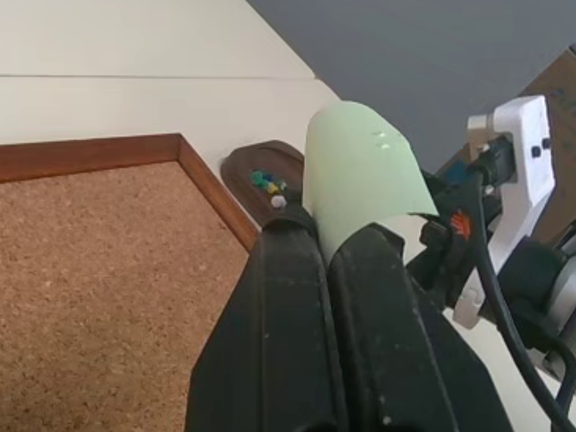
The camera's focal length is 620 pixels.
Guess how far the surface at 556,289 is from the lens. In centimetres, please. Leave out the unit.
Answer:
29
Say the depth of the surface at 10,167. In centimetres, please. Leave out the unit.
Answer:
24
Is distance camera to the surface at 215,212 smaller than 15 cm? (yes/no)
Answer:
no
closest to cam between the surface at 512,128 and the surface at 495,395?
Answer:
surface at 495,395
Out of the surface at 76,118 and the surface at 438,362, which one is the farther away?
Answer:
surface at 76,118
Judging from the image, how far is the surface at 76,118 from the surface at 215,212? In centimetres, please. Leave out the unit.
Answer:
9
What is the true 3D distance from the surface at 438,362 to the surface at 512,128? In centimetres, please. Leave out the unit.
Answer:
23
